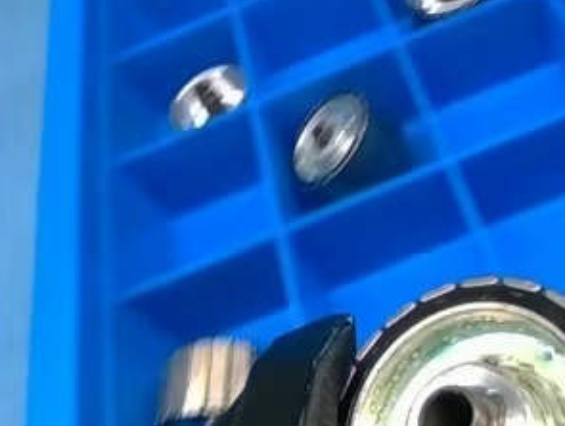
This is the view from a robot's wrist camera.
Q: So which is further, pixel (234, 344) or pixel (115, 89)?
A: Pixel (115, 89).
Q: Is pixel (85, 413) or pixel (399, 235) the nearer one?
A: Pixel (85, 413).
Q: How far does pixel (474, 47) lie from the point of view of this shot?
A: 0.225 m.
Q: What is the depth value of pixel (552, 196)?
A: 0.205 m.
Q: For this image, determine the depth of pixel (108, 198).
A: 0.222 m.
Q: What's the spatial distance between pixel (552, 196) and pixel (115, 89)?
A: 0.142 m.
